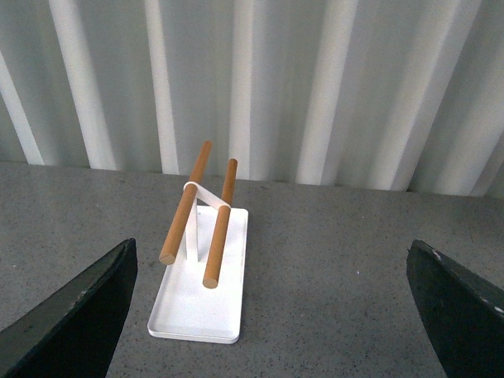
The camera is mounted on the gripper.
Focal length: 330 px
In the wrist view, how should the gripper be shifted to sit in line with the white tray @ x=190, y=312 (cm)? The alignment correction needed for the white tray @ x=190, y=312 in the gripper's frame is 6.8 centimetres to the left and 26.9 centimetres down.
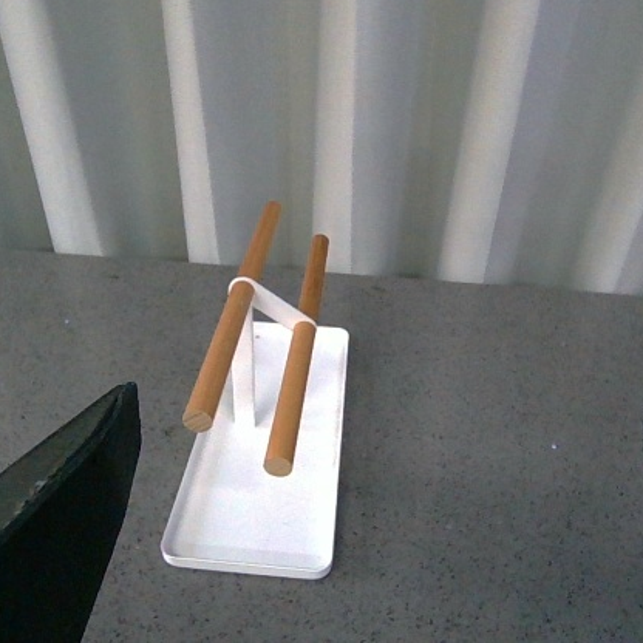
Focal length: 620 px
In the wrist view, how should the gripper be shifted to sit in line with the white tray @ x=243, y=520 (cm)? The alignment correction needed for the white tray @ x=243, y=520 in the gripper's frame is 6.6 centimetres to the left and 26.9 centimetres down.
